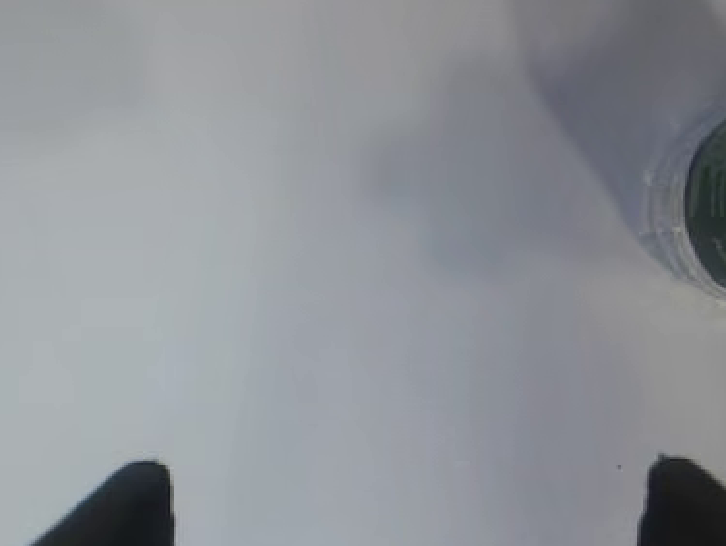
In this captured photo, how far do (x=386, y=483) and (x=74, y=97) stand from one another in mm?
139

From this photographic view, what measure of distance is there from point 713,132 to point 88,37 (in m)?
0.170

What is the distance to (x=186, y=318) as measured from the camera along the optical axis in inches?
10.54

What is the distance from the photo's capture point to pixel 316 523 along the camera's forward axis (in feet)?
0.897

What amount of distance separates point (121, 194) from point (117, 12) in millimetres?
50

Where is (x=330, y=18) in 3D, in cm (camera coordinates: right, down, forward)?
(-0.9, -7.2, 27.2)

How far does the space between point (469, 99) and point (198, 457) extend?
5.06 inches

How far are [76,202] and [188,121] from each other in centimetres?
3.8

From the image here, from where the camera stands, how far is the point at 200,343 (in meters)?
0.268

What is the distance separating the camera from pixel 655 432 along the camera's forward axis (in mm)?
287

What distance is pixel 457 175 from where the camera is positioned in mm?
277

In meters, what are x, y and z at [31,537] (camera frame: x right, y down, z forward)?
(-0.090, 0.072, 0.264)

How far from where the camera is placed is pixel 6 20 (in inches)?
10.26

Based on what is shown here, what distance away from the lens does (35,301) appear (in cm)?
26.3

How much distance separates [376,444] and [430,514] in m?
0.026

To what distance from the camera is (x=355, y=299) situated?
0.274 metres

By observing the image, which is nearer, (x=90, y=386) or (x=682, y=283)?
(x=90, y=386)

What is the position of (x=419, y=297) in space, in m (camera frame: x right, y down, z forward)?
(0.016, 0.007, 0.276)

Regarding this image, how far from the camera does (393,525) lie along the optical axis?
276mm
